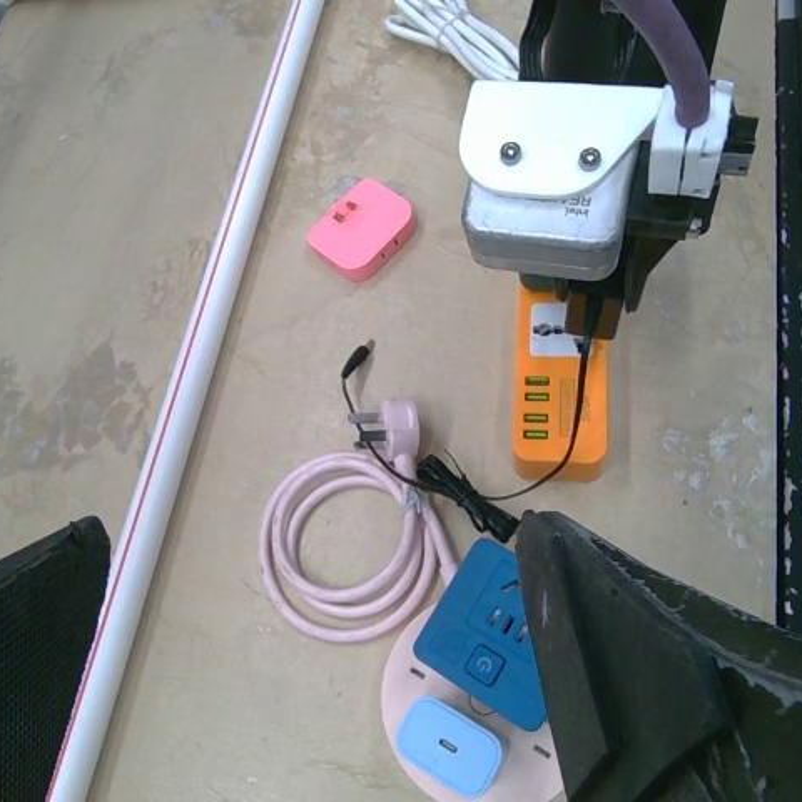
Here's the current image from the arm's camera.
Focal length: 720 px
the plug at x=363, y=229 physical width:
0.07 meters
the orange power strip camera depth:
0.39 meters
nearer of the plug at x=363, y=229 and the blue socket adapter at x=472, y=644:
the blue socket adapter
